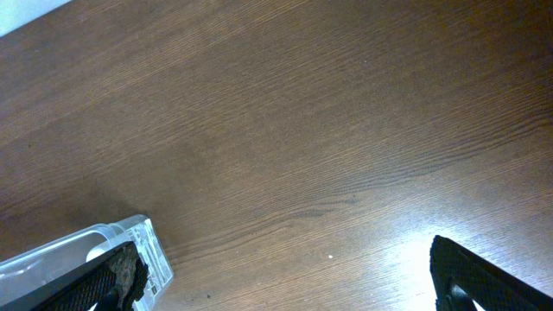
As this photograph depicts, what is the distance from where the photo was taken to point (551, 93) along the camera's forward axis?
0.352m

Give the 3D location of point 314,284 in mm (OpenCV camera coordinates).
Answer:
(58, 183, 393)

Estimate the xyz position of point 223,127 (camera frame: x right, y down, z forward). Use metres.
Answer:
(-0.071, -0.038, 0.394)

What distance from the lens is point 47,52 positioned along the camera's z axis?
16.30 inches

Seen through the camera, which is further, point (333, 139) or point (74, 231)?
point (74, 231)

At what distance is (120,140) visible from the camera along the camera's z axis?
1.344 ft

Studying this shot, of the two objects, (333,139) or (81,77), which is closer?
(333,139)

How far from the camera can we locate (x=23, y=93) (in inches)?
16.57

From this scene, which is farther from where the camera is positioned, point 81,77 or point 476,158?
point 81,77

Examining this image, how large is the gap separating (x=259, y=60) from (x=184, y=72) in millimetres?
108

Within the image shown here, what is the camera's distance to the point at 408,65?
0.367 m

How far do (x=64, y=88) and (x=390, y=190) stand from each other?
49.3cm

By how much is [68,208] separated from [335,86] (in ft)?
1.427

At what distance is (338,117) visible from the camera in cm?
37.8

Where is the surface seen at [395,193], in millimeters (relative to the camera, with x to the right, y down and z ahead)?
(163, 52, 376)

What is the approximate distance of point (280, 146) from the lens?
15.27 inches

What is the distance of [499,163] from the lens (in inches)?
14.24

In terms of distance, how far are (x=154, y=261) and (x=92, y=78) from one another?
0.919 feet

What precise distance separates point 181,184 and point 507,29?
1.566 feet

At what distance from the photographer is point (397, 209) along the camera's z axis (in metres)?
0.377

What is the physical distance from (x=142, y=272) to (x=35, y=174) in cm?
46.1
